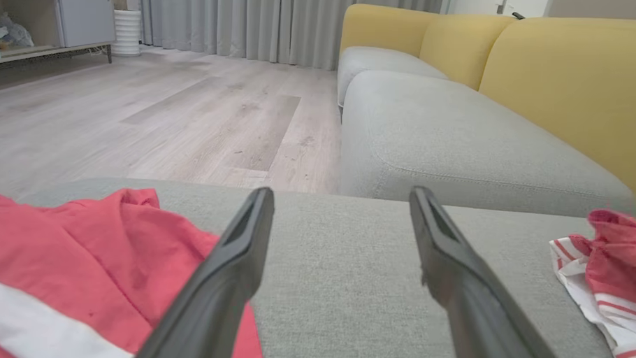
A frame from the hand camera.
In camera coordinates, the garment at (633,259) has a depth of 9 in.
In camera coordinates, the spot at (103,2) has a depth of 92 in.
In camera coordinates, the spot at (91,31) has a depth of 90 in.
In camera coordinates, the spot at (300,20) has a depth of 132 in.
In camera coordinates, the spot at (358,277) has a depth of 11 in.
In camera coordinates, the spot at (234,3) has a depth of 130 in.
